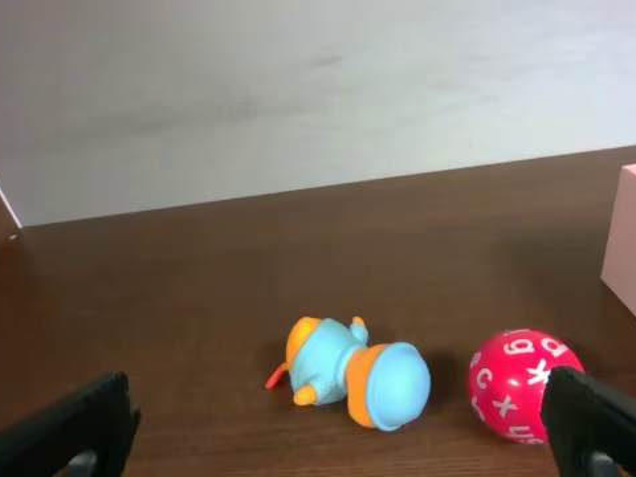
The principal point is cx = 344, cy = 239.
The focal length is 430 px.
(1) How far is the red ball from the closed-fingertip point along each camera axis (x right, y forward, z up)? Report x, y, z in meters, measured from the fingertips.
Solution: [0.095, 0.137, -0.031]
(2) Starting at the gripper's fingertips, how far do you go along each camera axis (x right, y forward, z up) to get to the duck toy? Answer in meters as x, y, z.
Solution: [0.021, 0.159, -0.047]
